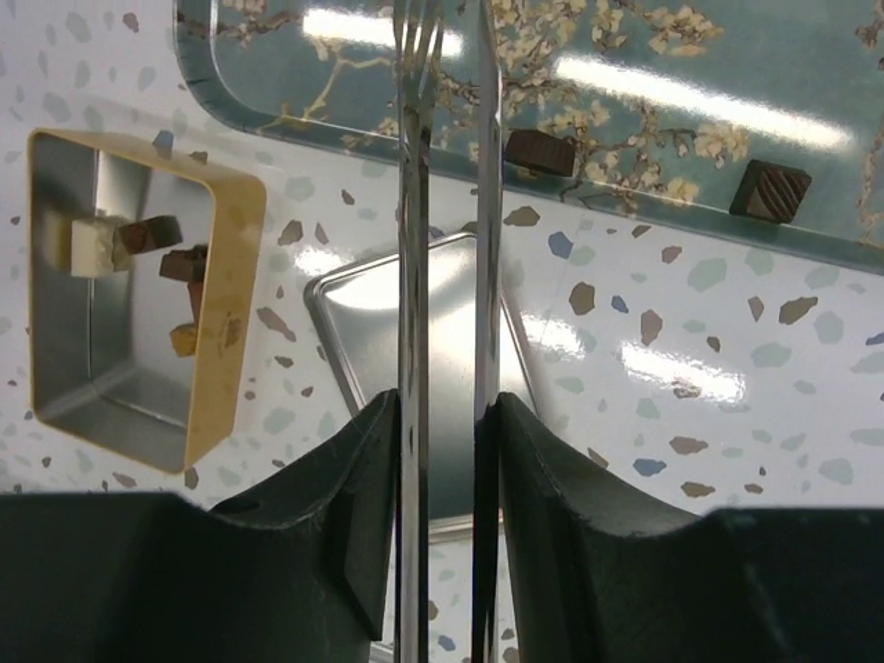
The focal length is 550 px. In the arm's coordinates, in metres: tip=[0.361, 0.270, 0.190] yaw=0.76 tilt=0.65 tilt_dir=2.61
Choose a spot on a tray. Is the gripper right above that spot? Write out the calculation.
Tray: at (354, 300)
Spot straight below the gripper: (512, 297)
Offset right in the image ≈ -0.096 m
Offset up in the image ≈ -0.005 m
Image right, in the arm's axes = (cos(yaw), sin(yaw)) = (cos(0.76), sin(0.76)) = (0.725, 0.689)
Image up, in the arm's axes = (-sin(yaw), cos(yaw)) = (-0.689, 0.725)
Move = offset right × image right + offset up × image up = -0.096 × (0.725, 0.689) + (-0.005) × (-0.689, 0.725) = (-0.066, -0.070) m
Goal = tip + move = (0.361, 0.270) + (-0.066, -0.070) = (0.295, 0.200) m
Length of the move = √((-0.066)² + (-0.070)²) = 0.096 m
Lined up (within 0.02 m)? 0.096 ≥ 0.02, so no
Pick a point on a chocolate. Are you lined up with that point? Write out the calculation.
Chocolate: at (771, 192)
Spot straight below the gripper: (512, 297)
Offset right in the image ≈ 0.122 m
Offset up in the image ≈ 0.058 m
Image right, in the arm's axes = (cos(yaw), sin(yaw)) = (cos(0.76), sin(0.76)) = (0.725, 0.689)
Image up, in the arm's axes = (-sin(yaw), cos(yaw)) = (-0.689, 0.725)
Move = offset right × image right + offset up × image up = 0.122 × (0.725, 0.689) + 0.058 × (-0.689, 0.725) = (0.048, 0.126) m
Goal = tip + move = (0.361, 0.270) + (0.048, 0.126) = (0.409, 0.396) m
Length of the move = √(0.048² + 0.126²) = 0.135 m
Lined up (within 0.02 m)? 0.135 ≥ 0.02, so no
